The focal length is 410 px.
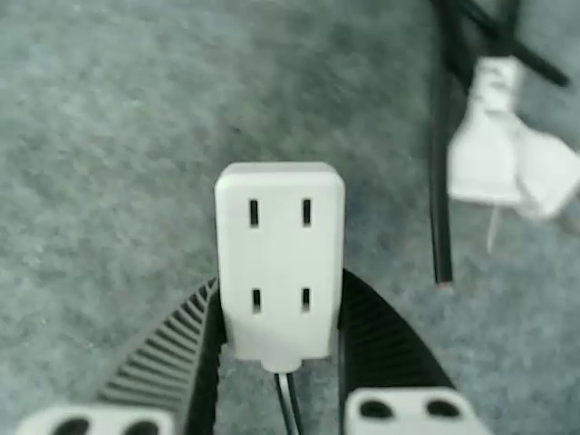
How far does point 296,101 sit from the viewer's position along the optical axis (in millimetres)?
122

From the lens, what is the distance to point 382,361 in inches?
3.38

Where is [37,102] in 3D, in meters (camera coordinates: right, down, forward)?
(-0.070, -0.032, 0.114)

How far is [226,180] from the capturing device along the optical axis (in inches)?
3.66

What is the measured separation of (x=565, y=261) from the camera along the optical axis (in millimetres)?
145

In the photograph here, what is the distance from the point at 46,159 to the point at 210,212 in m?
0.05

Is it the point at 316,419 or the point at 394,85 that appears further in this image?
the point at 316,419

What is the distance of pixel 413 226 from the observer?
0.445 ft

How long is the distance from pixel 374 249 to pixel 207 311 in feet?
0.20

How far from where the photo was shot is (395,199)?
0.13 meters

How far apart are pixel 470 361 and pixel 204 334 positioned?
10.6 centimetres

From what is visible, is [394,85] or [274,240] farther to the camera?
[394,85]

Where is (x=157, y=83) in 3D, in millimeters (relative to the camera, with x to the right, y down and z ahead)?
(-37, -38, 117)

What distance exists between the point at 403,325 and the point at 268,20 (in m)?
0.09

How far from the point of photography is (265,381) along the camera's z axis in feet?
0.47

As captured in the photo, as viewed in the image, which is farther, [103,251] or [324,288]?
[103,251]

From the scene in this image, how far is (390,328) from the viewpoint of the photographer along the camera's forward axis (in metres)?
0.10
